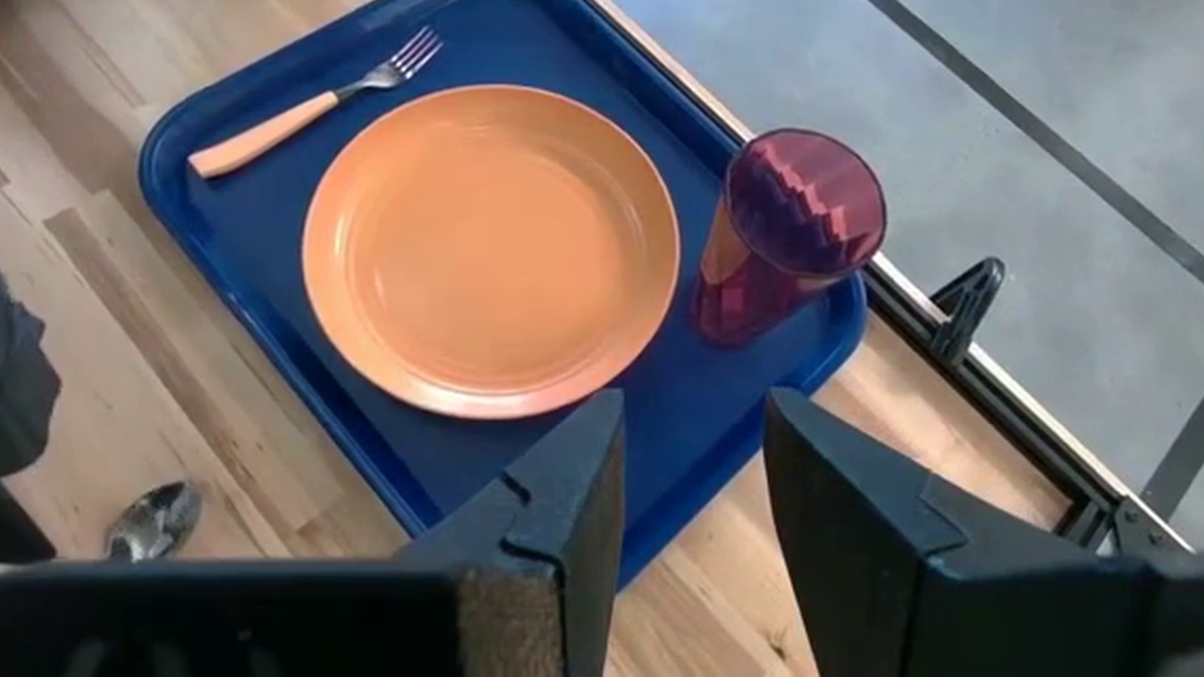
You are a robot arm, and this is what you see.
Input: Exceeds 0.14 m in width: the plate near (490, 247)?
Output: yep
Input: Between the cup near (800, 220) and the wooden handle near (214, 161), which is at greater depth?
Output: wooden handle
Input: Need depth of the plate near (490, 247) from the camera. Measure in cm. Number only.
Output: 49.1
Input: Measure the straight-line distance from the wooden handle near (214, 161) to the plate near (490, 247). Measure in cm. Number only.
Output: 20.3
